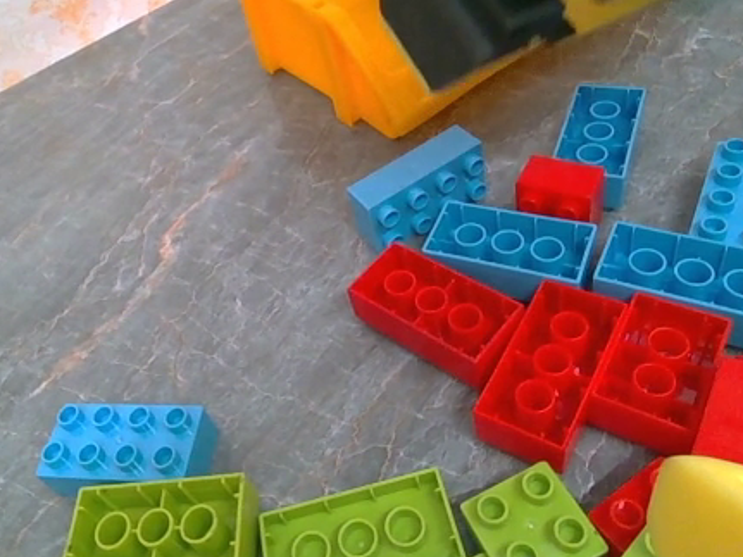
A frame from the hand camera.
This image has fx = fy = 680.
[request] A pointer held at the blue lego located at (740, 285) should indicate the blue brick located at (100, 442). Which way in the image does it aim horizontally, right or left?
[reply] left
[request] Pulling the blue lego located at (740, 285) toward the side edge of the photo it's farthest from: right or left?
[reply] left
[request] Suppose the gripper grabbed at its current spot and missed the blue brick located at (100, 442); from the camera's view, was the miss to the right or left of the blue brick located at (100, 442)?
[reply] right
